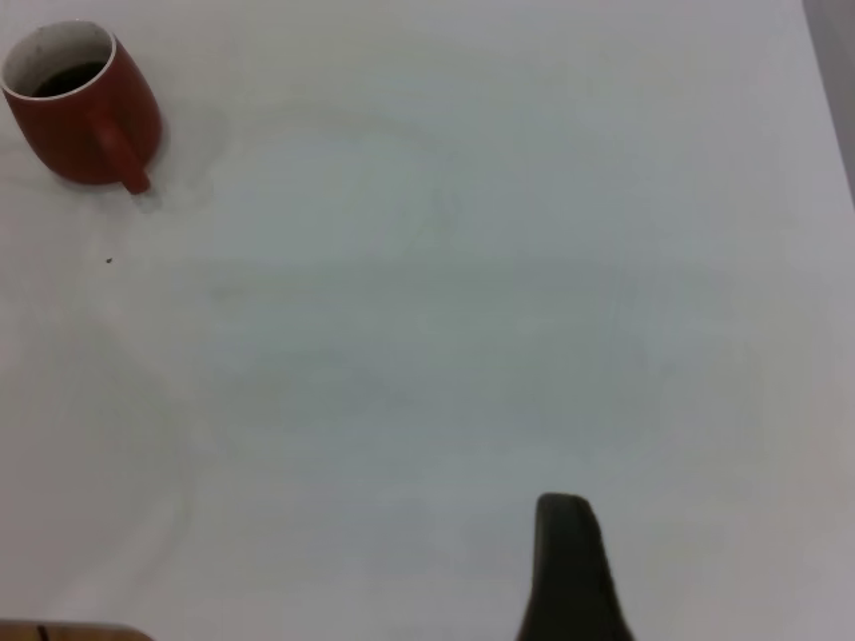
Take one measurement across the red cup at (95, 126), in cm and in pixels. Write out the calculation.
Physical size ~ 12.7 cm
Edges: (39, 29), (133, 192)
Size in the image = sqrt((133 - 39)**2 + (192 - 29)**2) = 188 px
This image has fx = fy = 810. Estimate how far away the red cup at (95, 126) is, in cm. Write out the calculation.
Distance from the camera = focal length * physical size / size in the image = 810 * 12.7 / 188 = 54.7 cm
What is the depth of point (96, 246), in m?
0.582
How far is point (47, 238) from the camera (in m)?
0.587
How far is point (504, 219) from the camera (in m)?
0.583
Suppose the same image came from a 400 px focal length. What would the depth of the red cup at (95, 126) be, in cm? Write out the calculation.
Distance from the camera = focal length * physical size / size in the image = 400 * 12.7 / 188 = 27.0 cm
